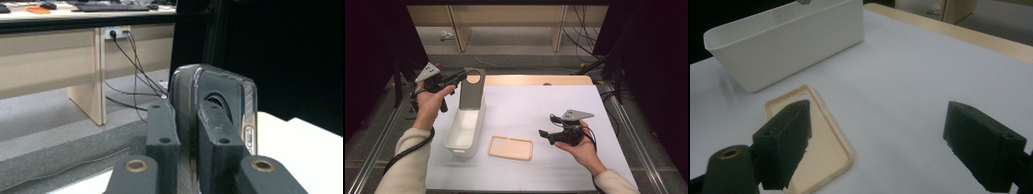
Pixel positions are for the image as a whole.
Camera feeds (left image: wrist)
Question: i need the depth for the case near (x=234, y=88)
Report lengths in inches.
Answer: 5.4 inches

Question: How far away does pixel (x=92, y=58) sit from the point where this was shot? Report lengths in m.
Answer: 1.636 meters

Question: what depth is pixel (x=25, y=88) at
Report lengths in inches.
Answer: 57.5 inches

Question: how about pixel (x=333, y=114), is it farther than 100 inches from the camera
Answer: No

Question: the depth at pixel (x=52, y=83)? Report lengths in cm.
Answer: 154.3 centimeters

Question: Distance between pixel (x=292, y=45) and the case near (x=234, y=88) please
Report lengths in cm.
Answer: 124.8 centimeters

